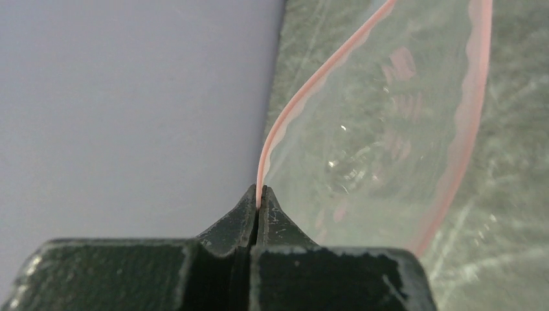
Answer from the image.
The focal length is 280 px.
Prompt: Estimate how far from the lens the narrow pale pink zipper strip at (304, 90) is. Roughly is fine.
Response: 51 centimetres.

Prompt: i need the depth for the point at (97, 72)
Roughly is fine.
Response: 41 centimetres.

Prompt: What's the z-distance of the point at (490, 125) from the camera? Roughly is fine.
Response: 29 centimetres.

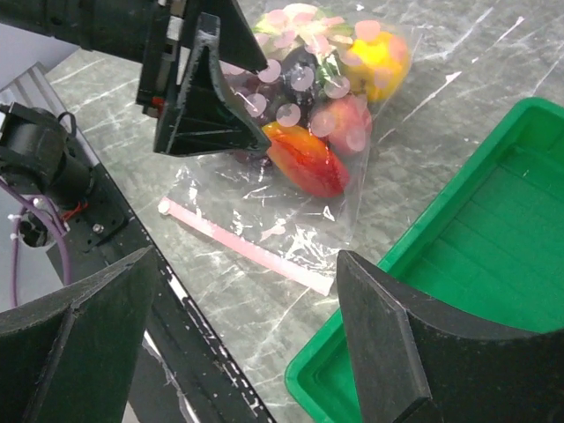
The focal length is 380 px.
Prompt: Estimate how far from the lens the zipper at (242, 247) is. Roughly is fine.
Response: 45 centimetres.

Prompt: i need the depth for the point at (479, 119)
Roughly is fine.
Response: 46 centimetres.

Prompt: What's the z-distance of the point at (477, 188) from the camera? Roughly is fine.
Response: 42 centimetres.

